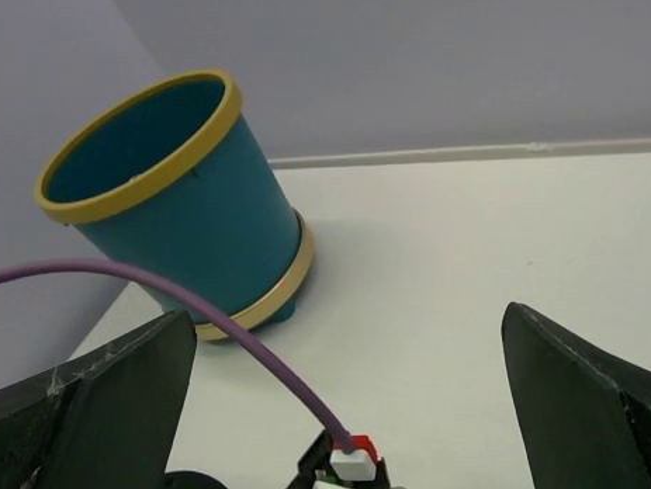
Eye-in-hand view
What depth does the camera see the surface at column 501, row 361 at?

Its depth is about 54.0 cm.

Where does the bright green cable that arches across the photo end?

The cable is purple, not green, and it ends at a small white and red piece at the bottom.

Range to the surface at column 110, row 477?

The surface at column 110, row 477 sits about 10.3 cm away.

Can you estimate how far the surface at column 633, row 328 is from the bin seen at column 182, row 215?

Close to 45.4 cm.

Is the bin seen at column 182, row 215 less than 40 cm away from where the picture was taken? Write 1 for yes and 0 for no.

0

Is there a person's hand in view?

No, none is visible

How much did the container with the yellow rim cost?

Can't tell from the photo

